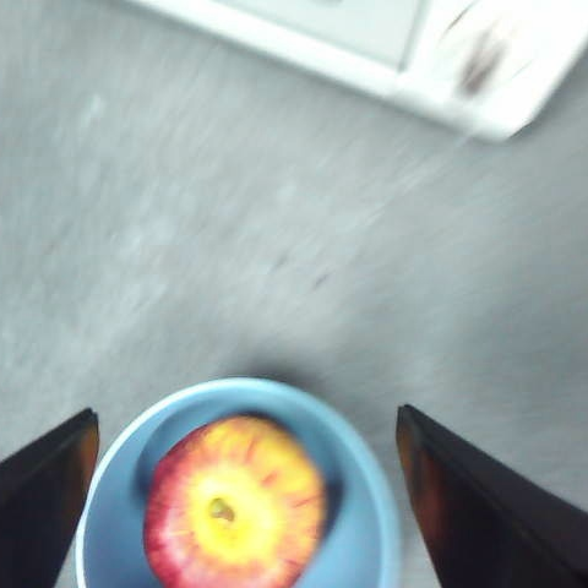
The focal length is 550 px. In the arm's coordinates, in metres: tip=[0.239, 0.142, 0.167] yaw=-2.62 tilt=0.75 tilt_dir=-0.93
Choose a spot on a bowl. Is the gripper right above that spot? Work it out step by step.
Bowl: at (368, 491)
Spot straight below the gripper: (275, 459)
Gap right in the image ≈ 0.036 m
Gap up in the image ≈ -0.010 m
Image right, in the arm's axes = (cos(yaw), sin(yaw)) = (cos(-2.62), sin(-2.62)) = (-0.867, -0.498)
Image up, in the arm's axes = (-sin(yaw), cos(yaw)) = (0.498, -0.867)
Move = gap right × image right + gap up × image up = 0.036 × (-0.867, -0.498) + (-0.010) × (0.498, -0.867) = (-0.036, -0.009) m
Goal = tip + move = (0.239, 0.142) + (-0.036, -0.009) = (0.203, 0.133) m
Length of the move = √((-0.036)² + (-0.009)²) = 0.037 m
Lined up (within 0.02 m)? 0.037 ≥ 0.02, so no
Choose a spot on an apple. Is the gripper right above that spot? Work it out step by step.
Apple: at (232, 513)
Spot straight below the gripper: (275, 459)
Gap right in the image ≈ -0.016 m
Gap up in the image ≈ -0.018 m
Image right, in the arm's axes = (cos(yaw), sin(yaw)) = (cos(-2.62), sin(-2.62)) = (-0.867, -0.498)
Image up, in the arm's axes = (-sin(yaw), cos(yaw)) = (0.498, -0.867)
Move = gap right × image right + gap up × image up = -0.016 × (-0.867, -0.498) + (-0.018) × (0.498, -0.867) = (0.005, 0.024) m
Goal = tip + move = (0.239, 0.142) + (0.005, 0.024) = (0.244, 0.166) m
Length of the move = √(0.005² + 0.024²) = 0.025 m
Lined up (within 0.02 m)? 0.025 ≥ 0.02, so no
